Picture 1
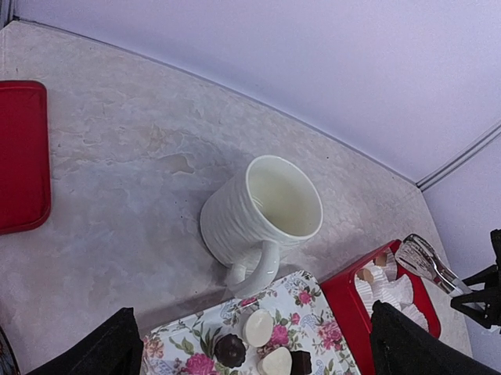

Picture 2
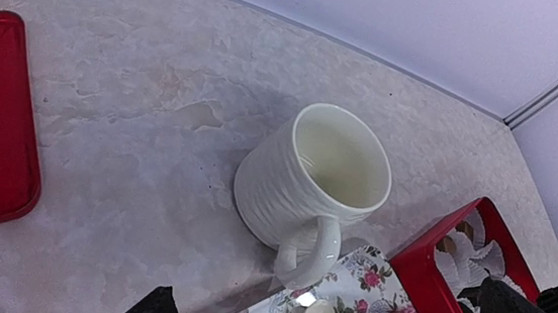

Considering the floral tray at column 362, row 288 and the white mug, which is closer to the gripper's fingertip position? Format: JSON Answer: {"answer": "white mug"}
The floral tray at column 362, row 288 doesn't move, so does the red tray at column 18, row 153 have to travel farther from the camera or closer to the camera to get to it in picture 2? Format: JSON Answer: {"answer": "farther"}
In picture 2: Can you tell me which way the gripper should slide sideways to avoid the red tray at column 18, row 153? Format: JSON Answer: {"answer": "right"}
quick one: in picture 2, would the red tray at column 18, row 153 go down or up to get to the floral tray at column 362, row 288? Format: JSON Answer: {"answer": "down"}
